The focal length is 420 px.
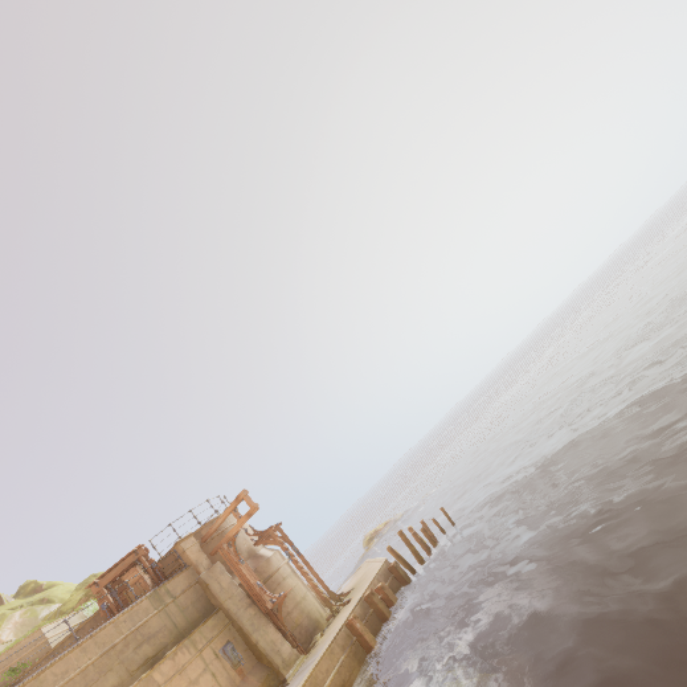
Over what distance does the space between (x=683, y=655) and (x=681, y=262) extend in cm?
4609

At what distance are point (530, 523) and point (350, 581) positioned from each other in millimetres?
12383

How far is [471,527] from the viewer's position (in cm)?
2327

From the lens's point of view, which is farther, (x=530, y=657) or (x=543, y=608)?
(x=543, y=608)

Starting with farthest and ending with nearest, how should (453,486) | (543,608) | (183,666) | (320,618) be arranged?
(453,486) > (320,618) > (183,666) > (543,608)

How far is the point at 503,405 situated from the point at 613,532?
5786 cm

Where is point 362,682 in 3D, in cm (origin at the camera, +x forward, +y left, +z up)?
(1542, -76, -1251)

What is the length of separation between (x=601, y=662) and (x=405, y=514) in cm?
3925

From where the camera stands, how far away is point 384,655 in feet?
53.3

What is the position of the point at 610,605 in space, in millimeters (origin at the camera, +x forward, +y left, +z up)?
(8927, -5982, -5854)

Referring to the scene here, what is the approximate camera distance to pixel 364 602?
18187mm

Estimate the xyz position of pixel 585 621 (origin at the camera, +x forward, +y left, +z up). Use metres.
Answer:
(9.11, -5.51, -6.31)

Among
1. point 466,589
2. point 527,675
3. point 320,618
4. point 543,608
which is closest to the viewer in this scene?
point 527,675

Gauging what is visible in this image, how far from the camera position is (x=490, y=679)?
9.99 m

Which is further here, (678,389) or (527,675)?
(678,389)

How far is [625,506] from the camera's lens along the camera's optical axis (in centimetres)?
1185

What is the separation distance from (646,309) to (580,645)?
35.1 m

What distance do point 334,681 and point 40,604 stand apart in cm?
2378

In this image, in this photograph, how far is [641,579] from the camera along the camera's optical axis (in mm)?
8759

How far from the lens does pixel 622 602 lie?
8694mm

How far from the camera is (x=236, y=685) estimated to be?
15.6 metres

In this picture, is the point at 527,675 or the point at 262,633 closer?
the point at 527,675

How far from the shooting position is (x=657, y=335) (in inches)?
975
